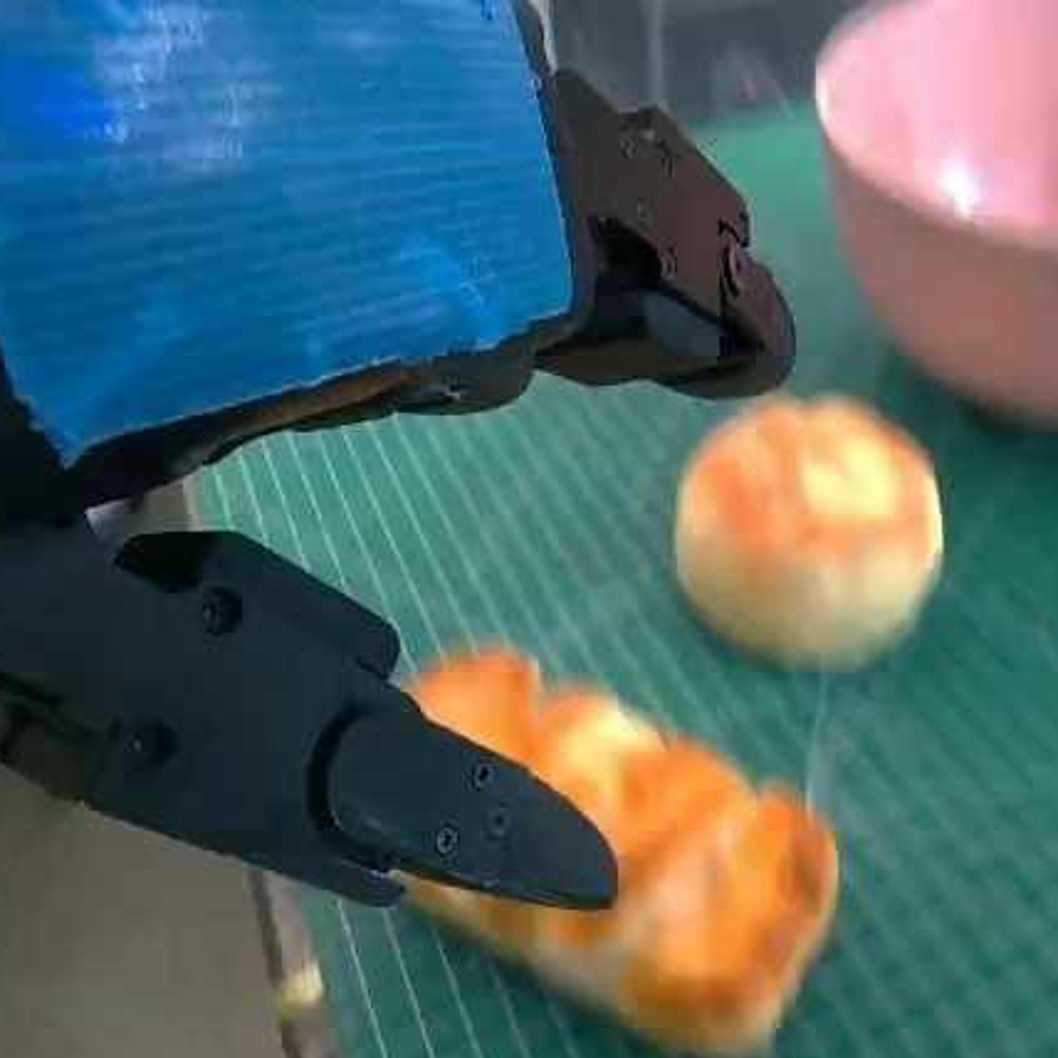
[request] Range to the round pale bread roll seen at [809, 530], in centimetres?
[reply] About 24.5 cm.
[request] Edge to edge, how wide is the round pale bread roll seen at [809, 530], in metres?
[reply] 0.069 m
